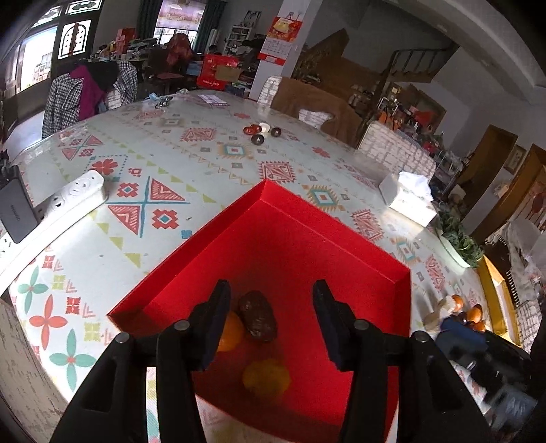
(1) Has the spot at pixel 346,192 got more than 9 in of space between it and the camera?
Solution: yes
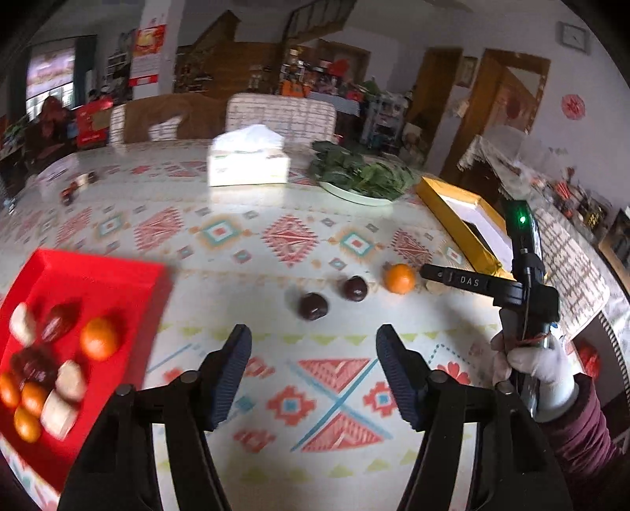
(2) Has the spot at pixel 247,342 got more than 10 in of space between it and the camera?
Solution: no
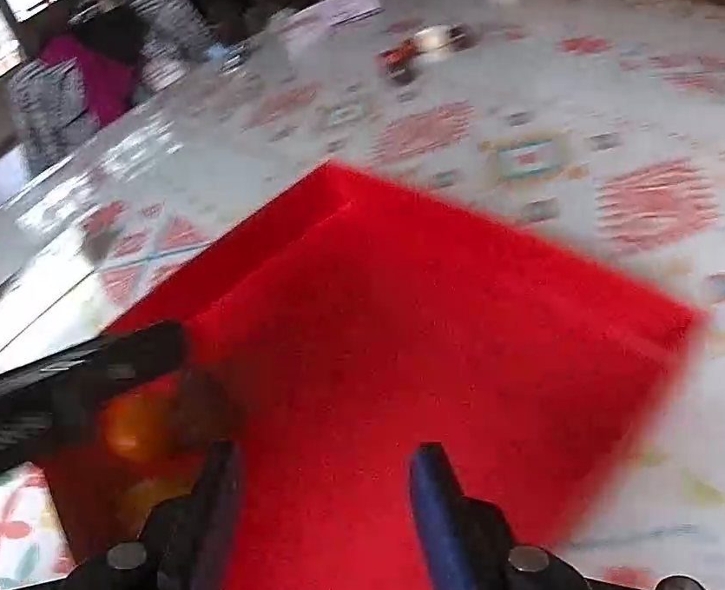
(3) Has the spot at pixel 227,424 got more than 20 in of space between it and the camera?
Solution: no
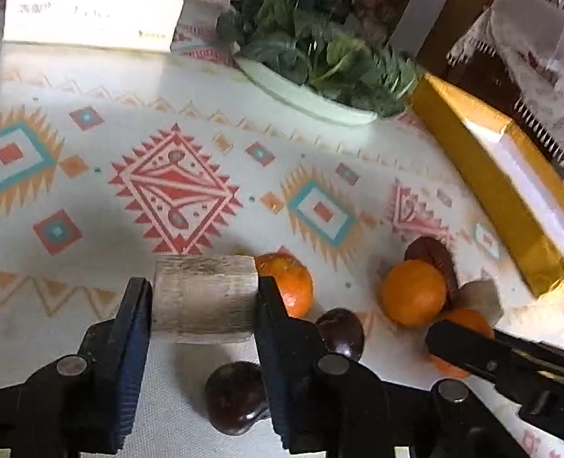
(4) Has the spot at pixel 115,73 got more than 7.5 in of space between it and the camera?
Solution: yes
